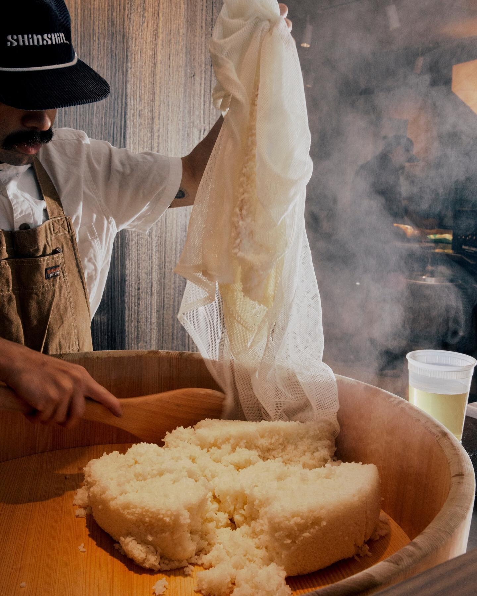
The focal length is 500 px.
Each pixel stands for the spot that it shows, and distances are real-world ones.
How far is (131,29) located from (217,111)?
689 mm

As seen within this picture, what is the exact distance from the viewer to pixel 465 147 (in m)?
2.23

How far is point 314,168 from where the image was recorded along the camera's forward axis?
3.11 metres

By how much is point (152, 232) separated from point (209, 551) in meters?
1.67

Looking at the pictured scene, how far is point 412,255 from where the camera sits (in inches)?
101

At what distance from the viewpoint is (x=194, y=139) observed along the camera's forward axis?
2494 millimetres

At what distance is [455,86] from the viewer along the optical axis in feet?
7.07

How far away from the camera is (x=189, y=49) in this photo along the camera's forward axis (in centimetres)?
236

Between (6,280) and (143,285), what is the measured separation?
3.26 feet

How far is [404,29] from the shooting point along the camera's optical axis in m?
2.34

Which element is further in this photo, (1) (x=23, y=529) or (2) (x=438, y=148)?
(2) (x=438, y=148)

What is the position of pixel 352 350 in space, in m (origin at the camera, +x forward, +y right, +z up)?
(2.98, 0.68, -0.31)

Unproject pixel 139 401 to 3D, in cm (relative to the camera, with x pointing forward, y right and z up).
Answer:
(112, -22, -23)

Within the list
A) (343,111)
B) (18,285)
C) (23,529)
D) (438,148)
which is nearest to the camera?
(23,529)

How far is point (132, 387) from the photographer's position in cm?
132

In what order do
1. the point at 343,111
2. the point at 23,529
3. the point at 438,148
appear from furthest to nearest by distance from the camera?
the point at 343,111
the point at 438,148
the point at 23,529

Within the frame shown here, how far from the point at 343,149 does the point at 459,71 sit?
2.75 ft

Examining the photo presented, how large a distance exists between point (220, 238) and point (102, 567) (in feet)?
2.12

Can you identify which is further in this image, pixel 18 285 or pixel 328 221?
pixel 328 221

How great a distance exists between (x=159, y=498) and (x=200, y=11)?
230 cm

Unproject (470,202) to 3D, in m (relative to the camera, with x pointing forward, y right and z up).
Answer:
(2.30, 1.07, 0.44)

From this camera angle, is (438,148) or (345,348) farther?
(345,348)

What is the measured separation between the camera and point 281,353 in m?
1.09
